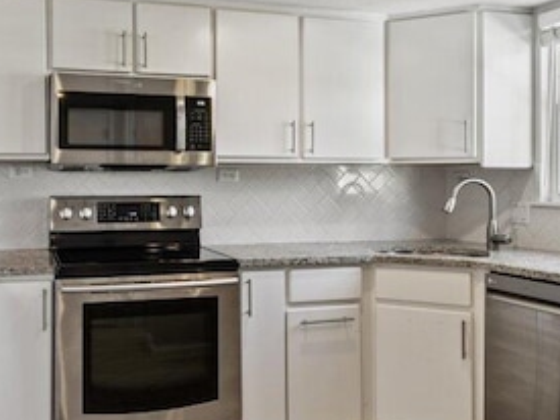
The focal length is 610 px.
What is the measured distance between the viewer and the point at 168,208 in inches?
119

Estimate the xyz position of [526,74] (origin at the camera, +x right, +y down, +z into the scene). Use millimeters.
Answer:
(1236, -705, 3351)

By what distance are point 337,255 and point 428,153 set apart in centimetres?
80

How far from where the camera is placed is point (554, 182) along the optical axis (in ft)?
10.9

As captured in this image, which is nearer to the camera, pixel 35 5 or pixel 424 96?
pixel 35 5

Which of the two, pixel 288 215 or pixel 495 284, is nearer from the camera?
pixel 495 284

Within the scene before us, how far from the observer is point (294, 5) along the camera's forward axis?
3.12 meters

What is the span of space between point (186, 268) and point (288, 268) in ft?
1.64

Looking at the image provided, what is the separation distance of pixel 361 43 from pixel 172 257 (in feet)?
5.03

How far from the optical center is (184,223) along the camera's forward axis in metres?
3.07

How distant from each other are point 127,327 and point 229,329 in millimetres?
444

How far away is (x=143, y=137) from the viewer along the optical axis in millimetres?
2740

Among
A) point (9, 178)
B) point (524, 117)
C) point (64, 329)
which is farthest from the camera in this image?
point (524, 117)

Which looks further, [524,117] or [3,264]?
[524,117]

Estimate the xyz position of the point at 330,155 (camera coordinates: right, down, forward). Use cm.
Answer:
(25, -29, 326)

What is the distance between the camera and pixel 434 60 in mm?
3299

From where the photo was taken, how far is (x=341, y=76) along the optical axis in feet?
10.7

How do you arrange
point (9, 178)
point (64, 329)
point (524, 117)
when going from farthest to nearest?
point (524, 117) → point (9, 178) → point (64, 329)

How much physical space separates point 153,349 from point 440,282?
1.31 meters

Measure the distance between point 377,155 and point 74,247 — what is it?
1657 mm

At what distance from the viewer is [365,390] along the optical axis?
3.03 metres

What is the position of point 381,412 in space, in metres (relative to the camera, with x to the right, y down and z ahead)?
(0.45, 0.94, 3.01)

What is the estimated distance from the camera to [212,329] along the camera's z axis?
2.64 m
